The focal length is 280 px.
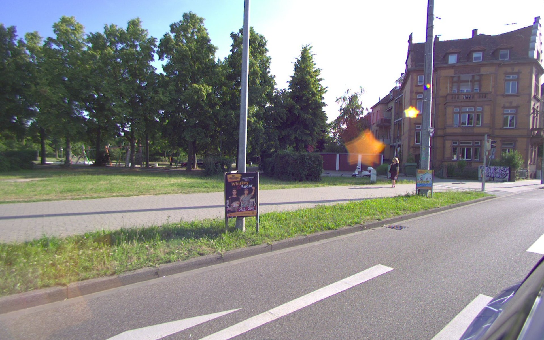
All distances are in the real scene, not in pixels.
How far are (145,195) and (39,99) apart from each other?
55.9ft

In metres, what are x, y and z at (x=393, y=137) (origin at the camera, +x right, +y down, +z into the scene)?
(22.78, -5.06, 51.41)

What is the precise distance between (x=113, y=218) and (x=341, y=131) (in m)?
51.2

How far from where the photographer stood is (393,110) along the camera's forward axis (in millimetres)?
51649

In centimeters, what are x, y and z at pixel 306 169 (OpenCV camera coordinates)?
(249, 19, 1828)

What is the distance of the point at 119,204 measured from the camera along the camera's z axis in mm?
7681

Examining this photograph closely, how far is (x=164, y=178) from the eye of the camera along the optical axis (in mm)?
16448

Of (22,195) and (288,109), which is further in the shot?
(288,109)

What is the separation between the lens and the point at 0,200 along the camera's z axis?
7.52 metres

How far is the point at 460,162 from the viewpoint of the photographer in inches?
1134

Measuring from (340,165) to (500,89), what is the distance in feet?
64.1

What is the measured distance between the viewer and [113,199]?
840cm

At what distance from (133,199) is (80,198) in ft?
5.07

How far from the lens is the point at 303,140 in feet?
82.3

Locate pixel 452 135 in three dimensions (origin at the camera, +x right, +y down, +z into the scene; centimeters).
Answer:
(2106, -344, 3219)

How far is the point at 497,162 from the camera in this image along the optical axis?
27.6 metres

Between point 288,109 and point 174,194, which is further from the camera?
point 288,109

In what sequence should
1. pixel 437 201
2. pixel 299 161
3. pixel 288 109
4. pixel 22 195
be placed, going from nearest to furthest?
pixel 22 195
pixel 437 201
pixel 299 161
pixel 288 109

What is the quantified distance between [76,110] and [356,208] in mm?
22367

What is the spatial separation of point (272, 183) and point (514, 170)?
2587 centimetres

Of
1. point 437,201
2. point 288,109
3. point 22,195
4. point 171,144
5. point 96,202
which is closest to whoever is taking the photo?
point 96,202

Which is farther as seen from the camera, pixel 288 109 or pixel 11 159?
pixel 288 109

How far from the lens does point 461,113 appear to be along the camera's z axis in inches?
1257
